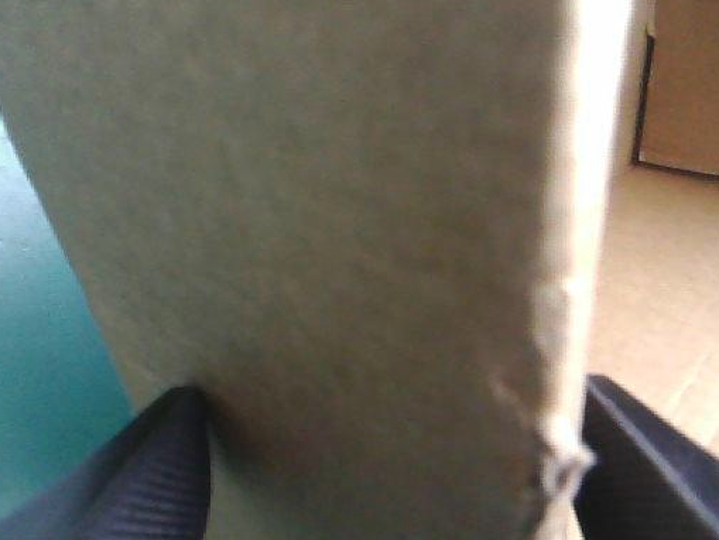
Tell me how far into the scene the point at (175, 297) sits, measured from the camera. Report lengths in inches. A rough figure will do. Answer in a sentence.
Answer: I'd estimate 4 inches.
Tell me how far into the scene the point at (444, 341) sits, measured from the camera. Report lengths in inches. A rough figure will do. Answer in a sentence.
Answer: I'd estimate 3 inches.
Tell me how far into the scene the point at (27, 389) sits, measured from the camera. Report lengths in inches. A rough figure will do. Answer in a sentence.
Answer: I'd estimate 12 inches.
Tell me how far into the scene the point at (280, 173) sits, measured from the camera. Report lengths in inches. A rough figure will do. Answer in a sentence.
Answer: I'd estimate 3 inches.
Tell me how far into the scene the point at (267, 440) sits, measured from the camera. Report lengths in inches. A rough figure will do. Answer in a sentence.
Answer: I'd estimate 5 inches.
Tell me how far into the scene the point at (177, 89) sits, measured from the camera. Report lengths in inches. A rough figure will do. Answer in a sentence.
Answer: I'd estimate 3 inches.
